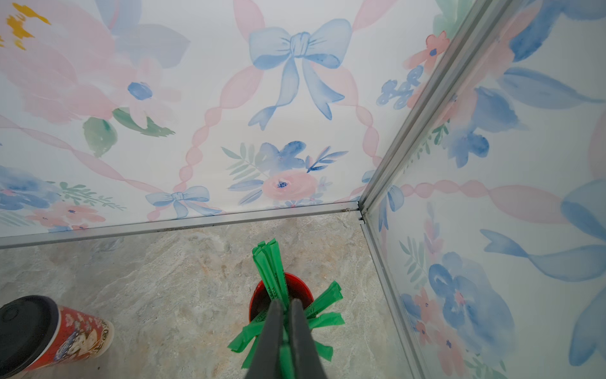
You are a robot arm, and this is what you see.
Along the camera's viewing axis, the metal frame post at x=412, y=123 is 44 centimeters out.
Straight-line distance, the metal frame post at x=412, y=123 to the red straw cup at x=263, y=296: 42 centimeters.
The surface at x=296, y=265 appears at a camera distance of 52 centimeters.
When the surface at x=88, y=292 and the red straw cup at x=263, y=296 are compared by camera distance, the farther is the surface at x=88, y=292.
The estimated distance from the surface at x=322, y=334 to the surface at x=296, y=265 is 14 centimeters.
